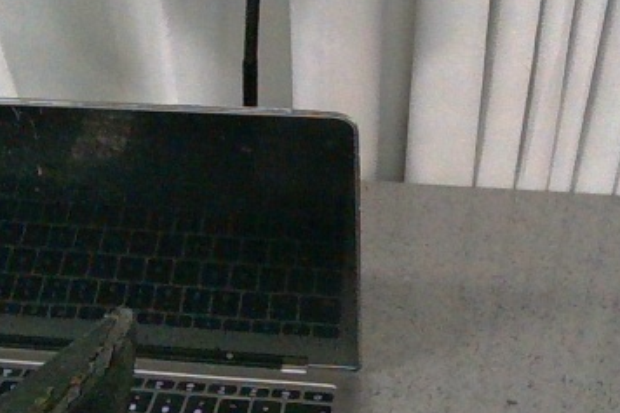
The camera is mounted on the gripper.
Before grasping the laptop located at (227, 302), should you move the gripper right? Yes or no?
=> No.
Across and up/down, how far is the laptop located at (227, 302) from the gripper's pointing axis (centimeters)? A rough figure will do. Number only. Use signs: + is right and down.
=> (-8, 18)
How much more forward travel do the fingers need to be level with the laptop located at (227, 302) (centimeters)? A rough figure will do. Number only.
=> 22
